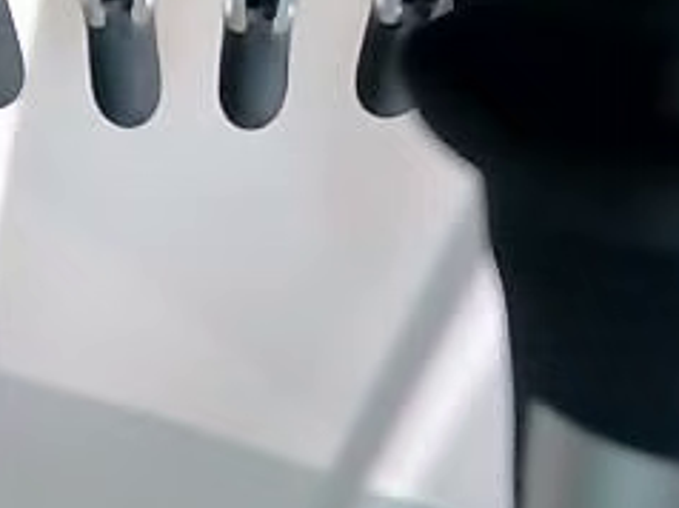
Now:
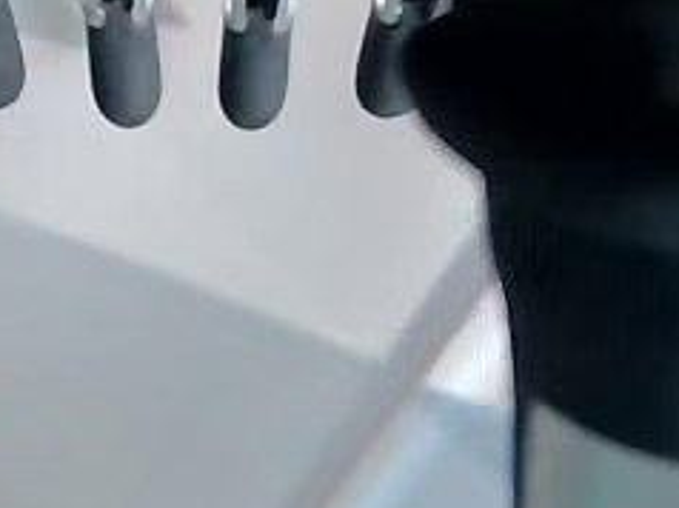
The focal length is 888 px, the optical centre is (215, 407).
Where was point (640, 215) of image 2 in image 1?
on the gripper
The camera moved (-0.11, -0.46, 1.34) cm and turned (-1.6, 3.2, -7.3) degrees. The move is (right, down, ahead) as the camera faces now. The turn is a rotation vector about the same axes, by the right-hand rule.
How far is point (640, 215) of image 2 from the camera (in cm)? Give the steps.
In image 1: it moves with the camera, so can't triangulate
Estimated depth ≈ 5.3 cm
